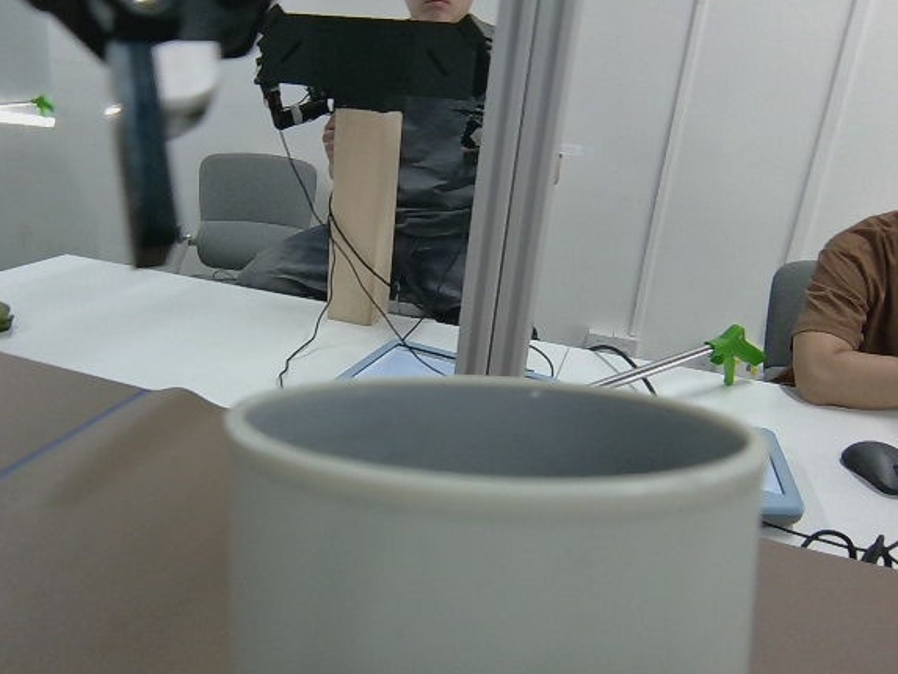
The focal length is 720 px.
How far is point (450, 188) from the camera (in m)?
1.639
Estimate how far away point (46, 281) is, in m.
1.525
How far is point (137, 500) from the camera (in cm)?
63.0
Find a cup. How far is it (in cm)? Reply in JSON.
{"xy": [467, 544], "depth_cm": 8.6}
